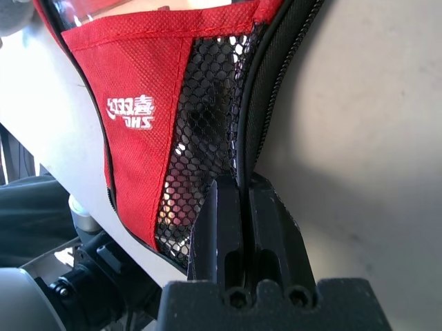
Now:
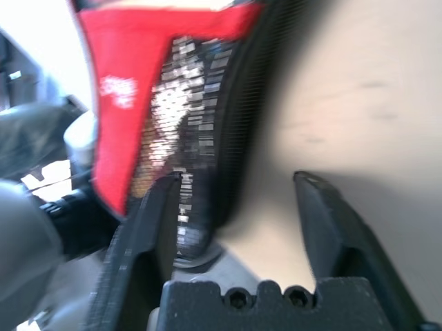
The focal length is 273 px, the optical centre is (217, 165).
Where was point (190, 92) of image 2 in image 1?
moved
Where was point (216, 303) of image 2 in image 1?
on the gripper
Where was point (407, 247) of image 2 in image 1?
out of view
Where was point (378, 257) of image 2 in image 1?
on the gripper
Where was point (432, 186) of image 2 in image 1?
out of view
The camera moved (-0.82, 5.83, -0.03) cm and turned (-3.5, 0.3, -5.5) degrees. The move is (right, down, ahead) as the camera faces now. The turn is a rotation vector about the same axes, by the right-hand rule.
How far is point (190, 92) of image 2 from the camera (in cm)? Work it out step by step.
Match in image 1: it moved, so can't triangulate
Estimated depth ~ 12.8 cm
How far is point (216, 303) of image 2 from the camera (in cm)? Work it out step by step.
Match in image 1: it moves with the camera, so can't triangulate
Estimated depth ~ 6.2 cm
